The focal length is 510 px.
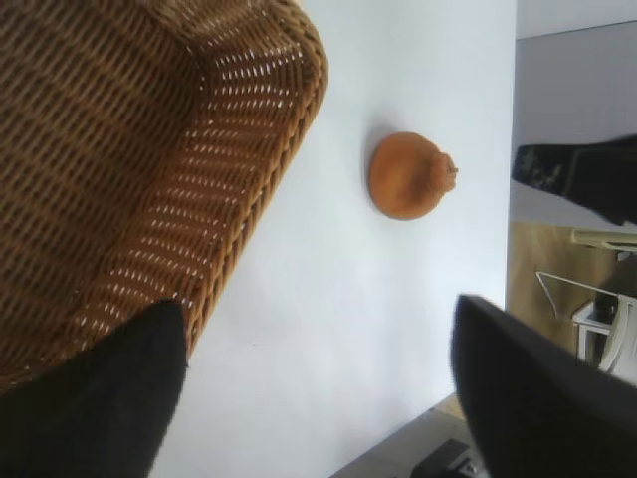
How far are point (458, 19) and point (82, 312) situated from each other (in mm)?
517

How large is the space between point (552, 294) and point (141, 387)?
3.23 metres

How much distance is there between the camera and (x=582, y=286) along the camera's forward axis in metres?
3.31

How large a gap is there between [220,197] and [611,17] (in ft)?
3.25

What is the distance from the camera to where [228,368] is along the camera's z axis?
0.42 meters

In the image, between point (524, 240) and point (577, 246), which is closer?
point (524, 240)

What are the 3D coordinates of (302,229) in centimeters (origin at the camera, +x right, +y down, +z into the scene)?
(-2.1, 0.3, 46.5)

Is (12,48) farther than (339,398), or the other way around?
(339,398)

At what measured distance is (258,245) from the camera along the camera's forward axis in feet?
1.41

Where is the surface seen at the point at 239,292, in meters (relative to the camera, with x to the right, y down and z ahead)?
(-0.070, 0.054, 0.421)

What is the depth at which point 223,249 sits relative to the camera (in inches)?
11.43

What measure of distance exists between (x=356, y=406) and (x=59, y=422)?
0.51 meters

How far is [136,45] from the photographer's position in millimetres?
332

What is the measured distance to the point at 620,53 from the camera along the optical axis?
1.03 meters

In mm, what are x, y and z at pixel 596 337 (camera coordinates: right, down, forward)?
(1685, 690, 3212)

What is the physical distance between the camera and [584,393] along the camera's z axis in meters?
0.07

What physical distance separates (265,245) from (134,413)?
1.125 feet

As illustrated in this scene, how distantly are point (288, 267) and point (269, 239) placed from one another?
0.114 ft

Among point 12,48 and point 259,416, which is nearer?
point 12,48

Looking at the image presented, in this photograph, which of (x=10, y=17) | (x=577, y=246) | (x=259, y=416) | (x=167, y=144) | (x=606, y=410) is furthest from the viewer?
(x=577, y=246)

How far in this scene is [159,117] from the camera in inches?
13.45

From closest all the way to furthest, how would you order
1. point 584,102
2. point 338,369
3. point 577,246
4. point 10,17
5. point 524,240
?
point 10,17 < point 338,369 < point 584,102 < point 524,240 < point 577,246

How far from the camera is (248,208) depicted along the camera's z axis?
0.30 m
